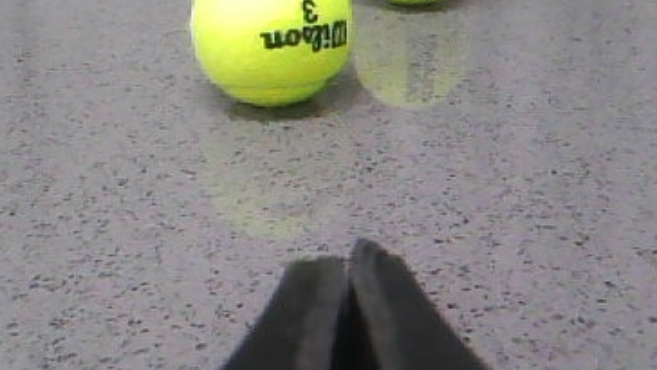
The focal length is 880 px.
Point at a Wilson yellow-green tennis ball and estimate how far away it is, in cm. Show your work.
Pixel: (273, 26)
Endpoints: (190, 25), (352, 25)
Size in the image = 352 - 190 = 162 px
Physical size: about 6.7 cm
Depth = focal length * physical size / size in the image = 880 * 6.7 / 162 = 36.4 cm
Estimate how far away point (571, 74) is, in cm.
41.5
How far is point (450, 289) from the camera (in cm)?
26.1
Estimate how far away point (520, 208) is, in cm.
30.3
